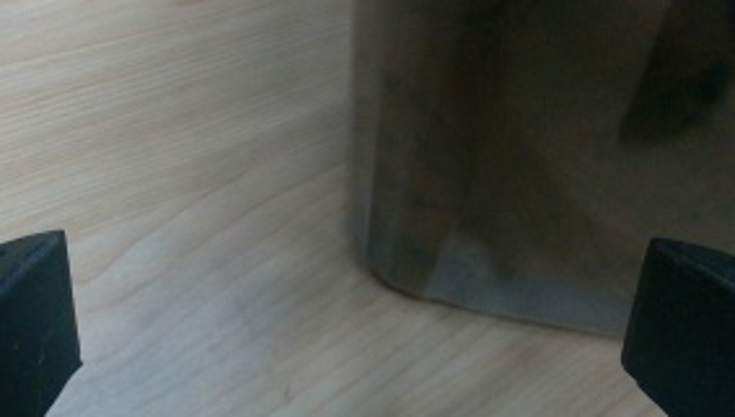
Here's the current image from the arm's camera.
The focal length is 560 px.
[request] What's the depth of the spot at [247, 99] in this frame, in cm? Number only.
[reply] 20.3
[request] Which of the spot at [291, 112] or the spot at [218, 231] is the shorter distance from the camera?
[reply] spot at [218, 231]
[request] Which is the more faraway one, the spot at [674, 407] or the spot at [516, 322]?
[reply] spot at [516, 322]
